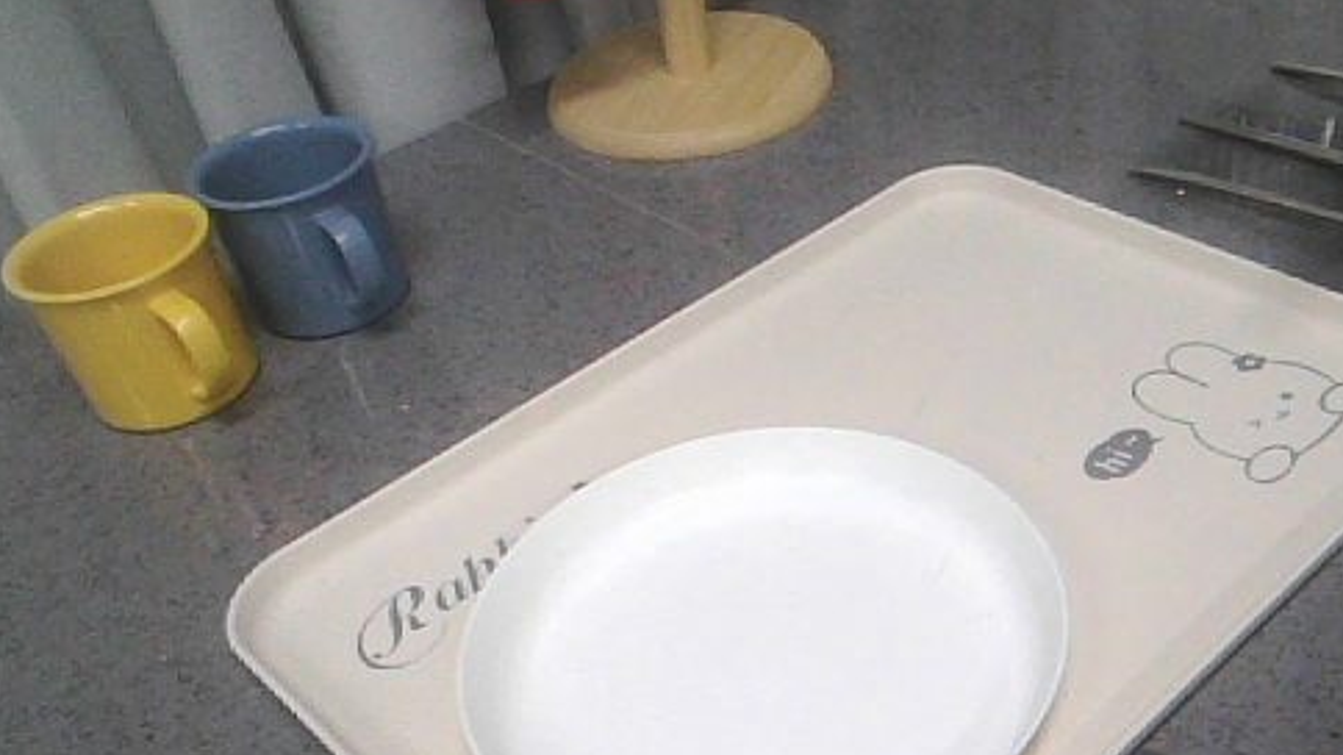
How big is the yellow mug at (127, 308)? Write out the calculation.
Actual size ≈ 9.2 cm
Edge pixels: (90, 204), (170, 426)
Apparent size = √((170 − 90)² + (426 − 204)²) = 236 px
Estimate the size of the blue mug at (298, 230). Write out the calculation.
Actual size ≈ 9.2 cm
Edge pixels: (271, 122), (325, 334)
Apparent size = √((325 − 271)² + (334 − 122)²) = 219 px
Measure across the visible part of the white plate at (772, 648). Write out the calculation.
Actual size ≈ 18.4 cm
Edge pixels: (462, 659), (1064, 659)
Apparent size = 1064 − 462 = 602 px
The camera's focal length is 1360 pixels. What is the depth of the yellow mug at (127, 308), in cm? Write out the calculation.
Distance from the camera = focal length × actual size / apparent size = 1360 × 9.2 / 236 = 53.0 cm
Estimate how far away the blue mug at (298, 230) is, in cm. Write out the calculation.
Distance from the camera = focal length × actual size / apparent size = 1360 × 9.2 / 219 = 57.1 cm
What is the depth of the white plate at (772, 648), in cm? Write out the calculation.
Distance from the camera = focal length × actual size / apparent size = 1360 × 18.4 / 602 = 41.6 cm
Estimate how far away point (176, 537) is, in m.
0.501
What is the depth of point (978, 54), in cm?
72.5
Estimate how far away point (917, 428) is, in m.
0.503
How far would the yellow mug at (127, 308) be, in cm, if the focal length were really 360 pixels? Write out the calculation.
Distance from the camera = focal length × actual size / apparent size = 360 × 9.2 / 236 = 14.0 cm
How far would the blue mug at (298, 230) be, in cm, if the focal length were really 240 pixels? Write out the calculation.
Distance from the camera = focal length × actual size / apparent size = 240 × 9.2 / 219 = 10.1 cm
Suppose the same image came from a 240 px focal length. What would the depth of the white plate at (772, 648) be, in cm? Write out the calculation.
Distance from the camera = focal length × actual size / apparent size = 240 × 18.4 / 602 = 7.3 cm
